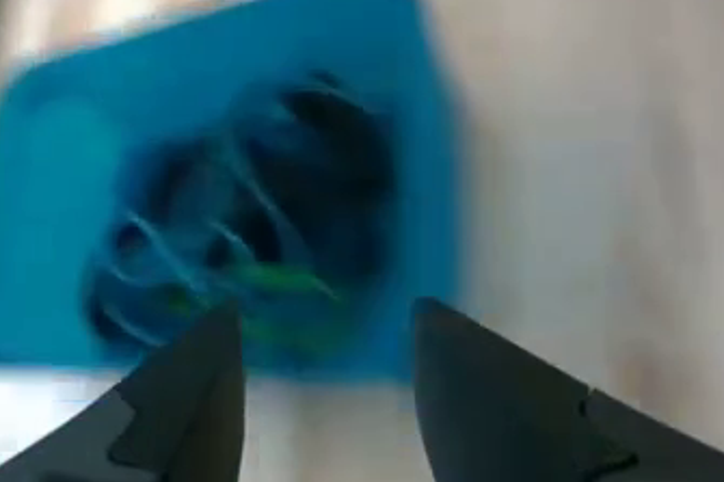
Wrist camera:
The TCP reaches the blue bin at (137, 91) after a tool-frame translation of 0.065 metres left, 0.001 metres up and 0.196 metres forward.
